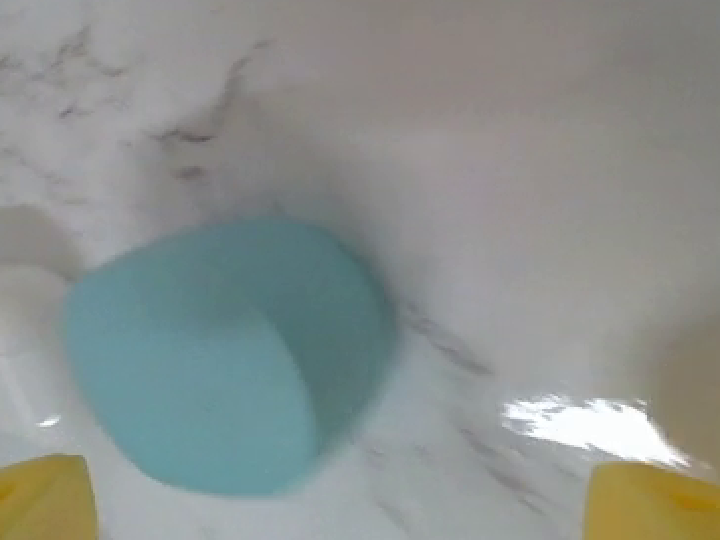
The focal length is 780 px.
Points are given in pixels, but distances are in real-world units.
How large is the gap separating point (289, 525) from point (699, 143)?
0.11 m

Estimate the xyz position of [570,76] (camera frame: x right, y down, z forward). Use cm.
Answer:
(2.4, -2.2, 8.9)

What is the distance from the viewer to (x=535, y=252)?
101mm

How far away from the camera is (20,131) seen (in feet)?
0.54

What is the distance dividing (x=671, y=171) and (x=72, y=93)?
4.45 inches

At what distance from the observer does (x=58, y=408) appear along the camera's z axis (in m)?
0.17

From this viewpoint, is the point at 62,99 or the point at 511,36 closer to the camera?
the point at 511,36

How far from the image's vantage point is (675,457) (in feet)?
0.33

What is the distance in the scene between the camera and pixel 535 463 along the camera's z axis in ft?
0.38

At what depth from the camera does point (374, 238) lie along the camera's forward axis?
0.12 metres

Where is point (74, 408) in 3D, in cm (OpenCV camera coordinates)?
(-6.2, 3.0, 17.2)

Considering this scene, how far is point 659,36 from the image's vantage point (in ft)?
0.27

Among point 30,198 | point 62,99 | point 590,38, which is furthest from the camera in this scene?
point 30,198

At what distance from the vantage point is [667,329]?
3.73 inches

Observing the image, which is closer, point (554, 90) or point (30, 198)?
point (554, 90)

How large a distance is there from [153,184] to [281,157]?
0.115 ft

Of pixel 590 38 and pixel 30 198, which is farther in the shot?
pixel 30 198

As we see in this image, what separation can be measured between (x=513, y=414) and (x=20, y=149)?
4.75 inches

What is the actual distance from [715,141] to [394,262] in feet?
0.16

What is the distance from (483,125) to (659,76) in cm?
2.3

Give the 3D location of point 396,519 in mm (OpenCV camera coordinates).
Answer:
(6, 43, 139)

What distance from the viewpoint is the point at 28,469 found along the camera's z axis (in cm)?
8.7

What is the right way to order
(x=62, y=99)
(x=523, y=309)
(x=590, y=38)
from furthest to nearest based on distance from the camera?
(x=62, y=99) → (x=523, y=309) → (x=590, y=38)
